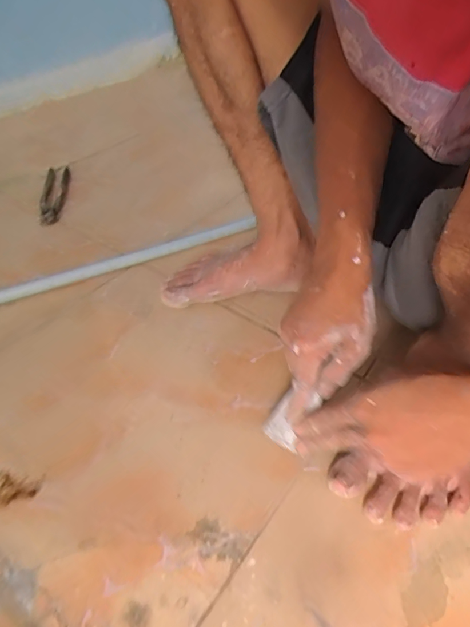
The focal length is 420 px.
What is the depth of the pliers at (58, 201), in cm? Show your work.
Edges: (64, 166), (48, 225)
Real size parallel to the image plane ≈ 12.5 cm
Size in pixels = sqrt((64 - 48)^2 + (225 - 166)^2) = 61 px
Depth = focal length * real size / size in pixels = 420 * 12.5 / 61 = 86.1 cm
